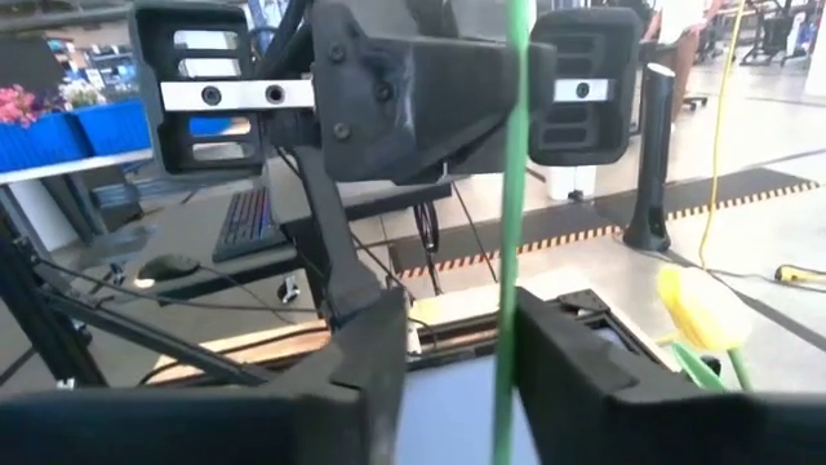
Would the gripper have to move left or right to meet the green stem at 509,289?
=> I'm going with right.
